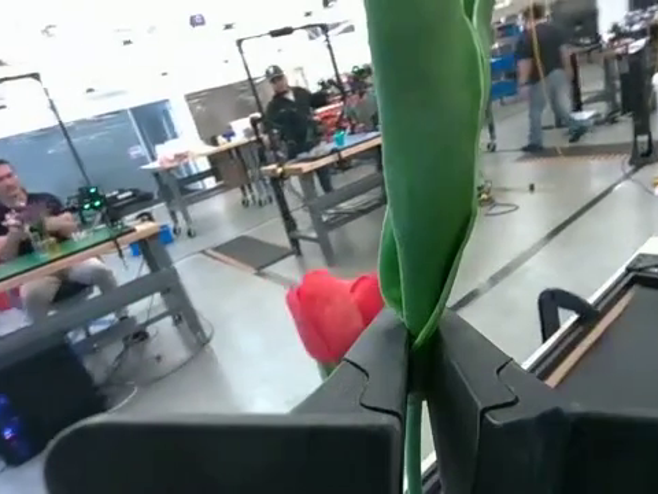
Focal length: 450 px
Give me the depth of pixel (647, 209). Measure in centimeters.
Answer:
~283.5 centimeters
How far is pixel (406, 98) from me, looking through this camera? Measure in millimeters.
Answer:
~81 millimeters
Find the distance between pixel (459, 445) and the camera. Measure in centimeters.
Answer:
~6.8 centimeters
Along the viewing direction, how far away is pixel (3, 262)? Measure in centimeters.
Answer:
~304.3 centimeters
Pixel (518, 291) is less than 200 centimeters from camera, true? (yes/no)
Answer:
no
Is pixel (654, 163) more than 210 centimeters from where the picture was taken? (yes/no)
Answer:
yes
